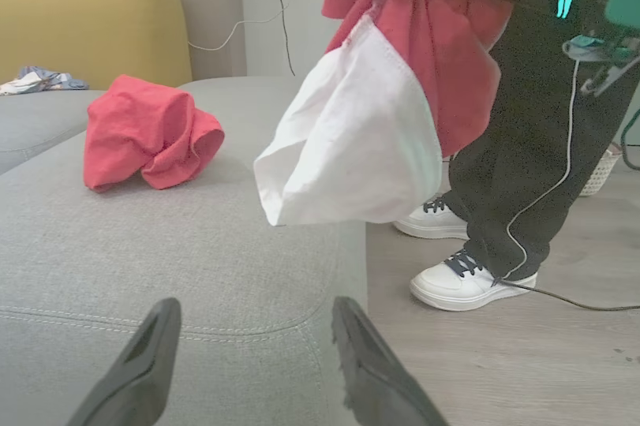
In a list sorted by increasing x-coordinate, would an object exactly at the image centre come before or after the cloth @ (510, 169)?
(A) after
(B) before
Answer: (B)
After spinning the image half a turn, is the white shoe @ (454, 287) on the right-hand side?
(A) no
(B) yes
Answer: (A)
